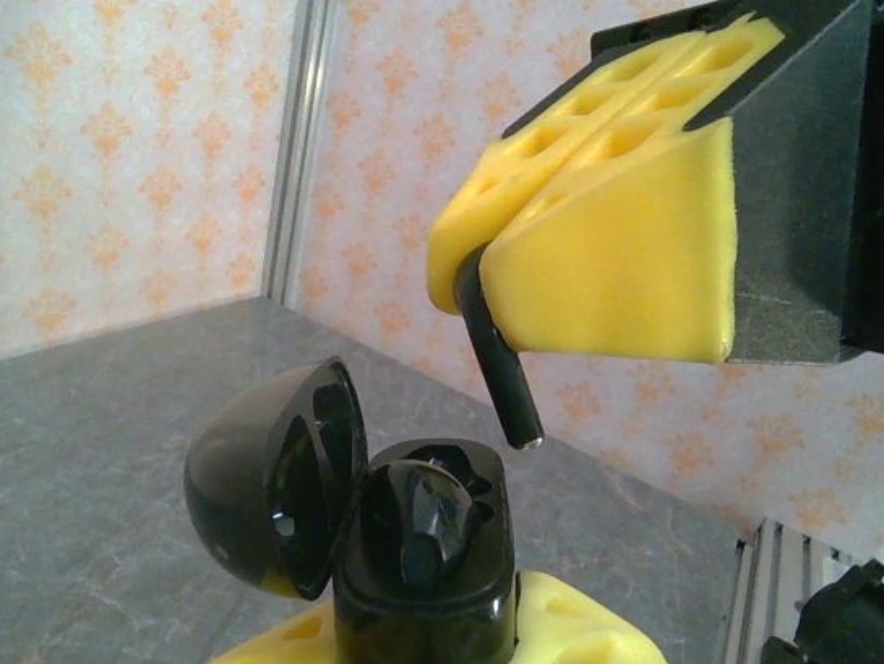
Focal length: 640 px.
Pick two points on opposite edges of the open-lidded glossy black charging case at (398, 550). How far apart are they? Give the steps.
Real span: about 4.3 cm
Edge pixels: (248, 390), (503, 663)
Span in the image = sqrt((503 - 248)^2 + (663 - 390)^2) = 374 px
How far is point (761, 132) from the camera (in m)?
0.086
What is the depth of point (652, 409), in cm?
75.3
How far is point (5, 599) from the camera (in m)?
0.407
